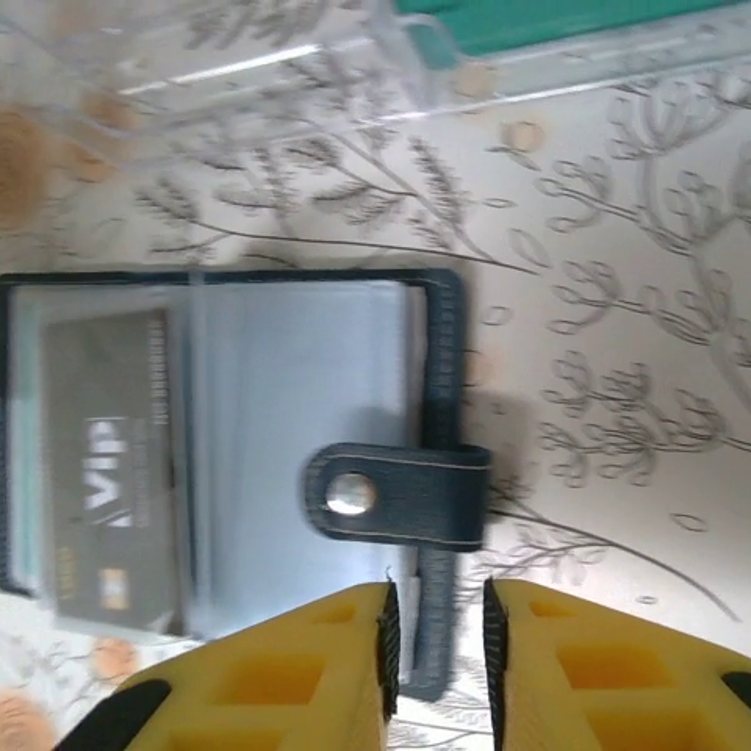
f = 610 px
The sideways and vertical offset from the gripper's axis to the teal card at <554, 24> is 3 centimeters right and 9 centimeters up.
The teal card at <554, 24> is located 12 centimeters from the end effector's fingertips.
